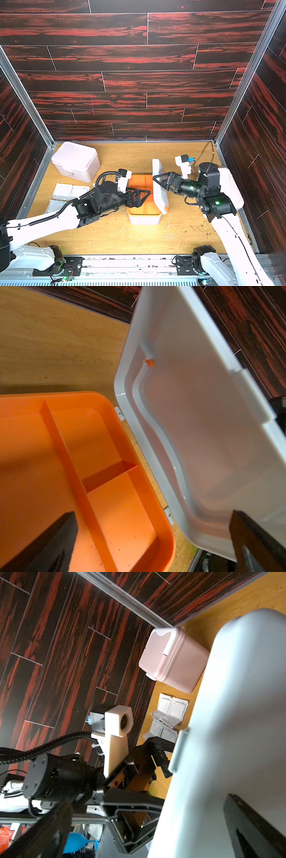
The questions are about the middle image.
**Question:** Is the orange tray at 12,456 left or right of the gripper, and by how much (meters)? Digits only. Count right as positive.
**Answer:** -0.125

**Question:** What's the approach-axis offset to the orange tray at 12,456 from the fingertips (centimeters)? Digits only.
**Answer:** 5.9

